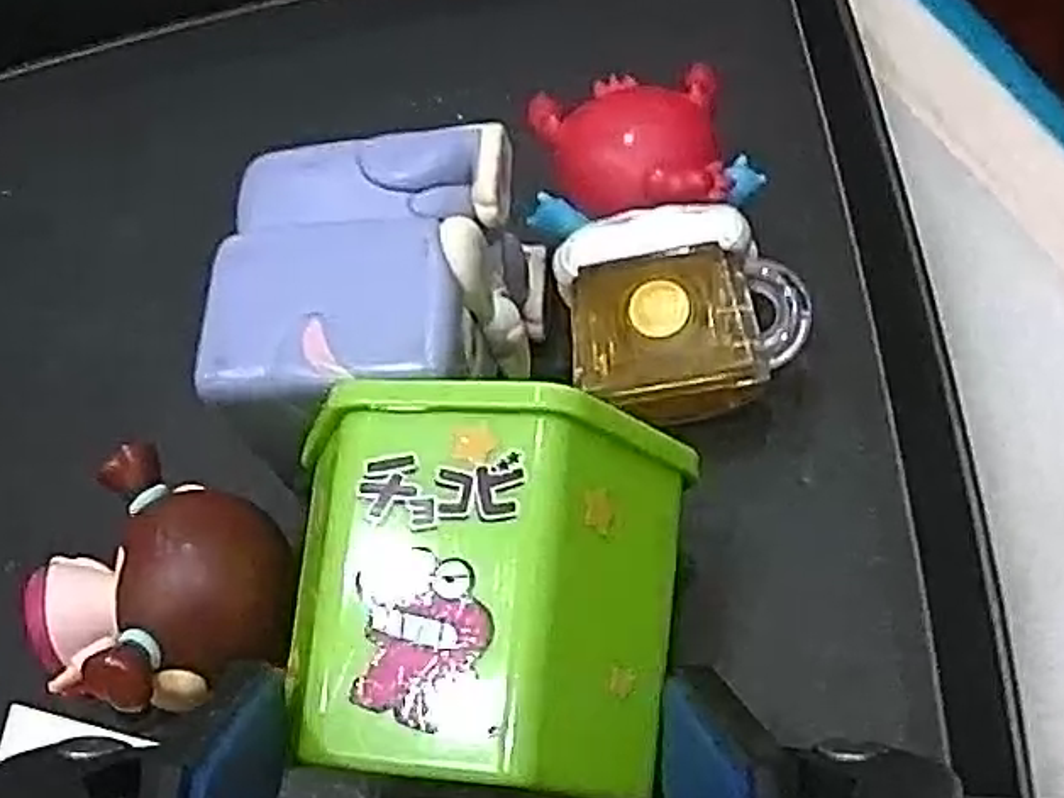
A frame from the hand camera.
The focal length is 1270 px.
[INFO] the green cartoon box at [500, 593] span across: 4.4 cm.
